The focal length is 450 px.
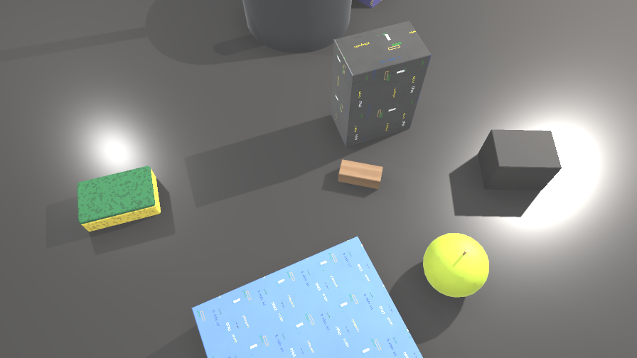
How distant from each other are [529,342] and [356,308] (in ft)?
0.742

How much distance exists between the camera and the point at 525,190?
2.181ft

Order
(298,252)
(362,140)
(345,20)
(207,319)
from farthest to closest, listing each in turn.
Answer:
(345,20), (362,140), (298,252), (207,319)

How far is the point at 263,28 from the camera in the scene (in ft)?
2.546

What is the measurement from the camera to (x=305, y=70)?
0.783m

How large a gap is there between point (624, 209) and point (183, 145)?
0.658 metres

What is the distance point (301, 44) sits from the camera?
785 millimetres

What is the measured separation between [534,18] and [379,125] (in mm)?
415

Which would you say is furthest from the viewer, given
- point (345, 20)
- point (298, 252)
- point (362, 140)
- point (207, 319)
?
point (345, 20)

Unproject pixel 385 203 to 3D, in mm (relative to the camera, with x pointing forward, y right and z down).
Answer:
(655, 97, 35)

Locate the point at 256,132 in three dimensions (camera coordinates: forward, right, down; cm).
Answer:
(71.8, -9.8, -7.4)

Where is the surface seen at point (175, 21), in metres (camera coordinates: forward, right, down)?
(0.844, -0.265, -0.293)

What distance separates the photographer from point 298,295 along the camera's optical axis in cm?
52.6

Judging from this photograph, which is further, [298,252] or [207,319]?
[298,252]

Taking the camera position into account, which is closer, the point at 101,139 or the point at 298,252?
the point at 298,252

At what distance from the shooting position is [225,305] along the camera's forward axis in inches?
20.46

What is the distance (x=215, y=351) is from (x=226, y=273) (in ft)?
0.410

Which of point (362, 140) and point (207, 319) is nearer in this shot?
point (207, 319)

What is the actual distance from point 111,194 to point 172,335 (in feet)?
0.691

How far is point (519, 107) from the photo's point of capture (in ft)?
2.436

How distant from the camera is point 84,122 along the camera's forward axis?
0.727m

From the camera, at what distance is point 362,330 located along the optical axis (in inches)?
19.92

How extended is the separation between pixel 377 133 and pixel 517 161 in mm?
202
